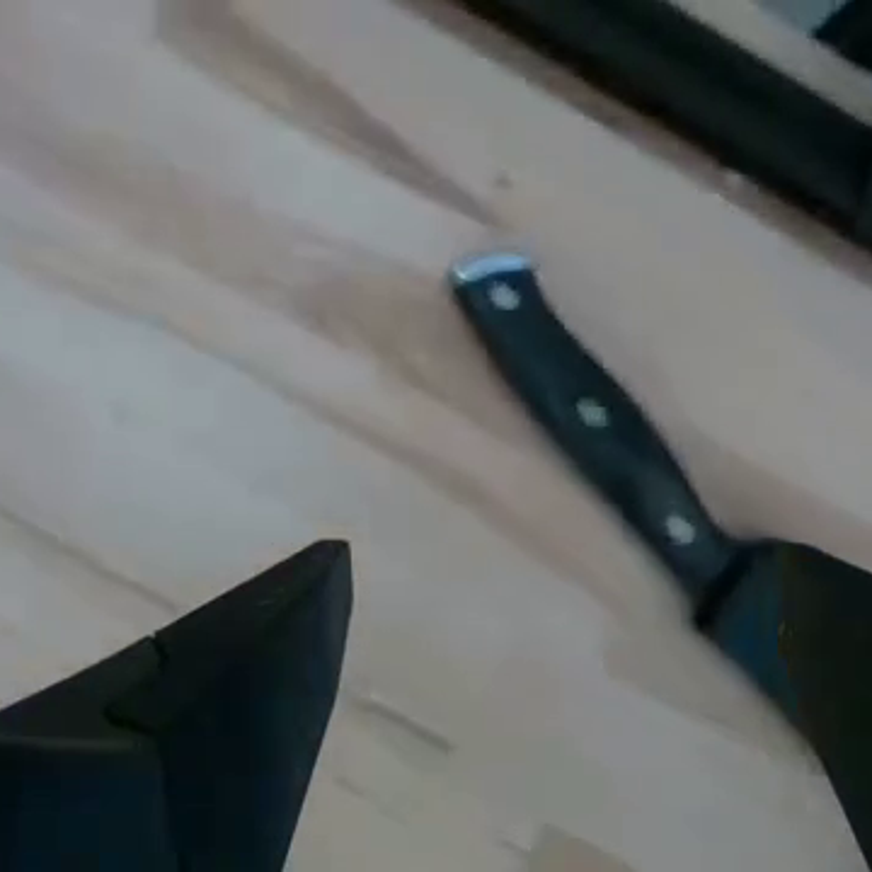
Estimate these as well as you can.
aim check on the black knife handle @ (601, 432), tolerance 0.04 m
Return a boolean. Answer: True
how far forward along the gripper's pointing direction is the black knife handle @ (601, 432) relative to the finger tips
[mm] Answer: 94 mm
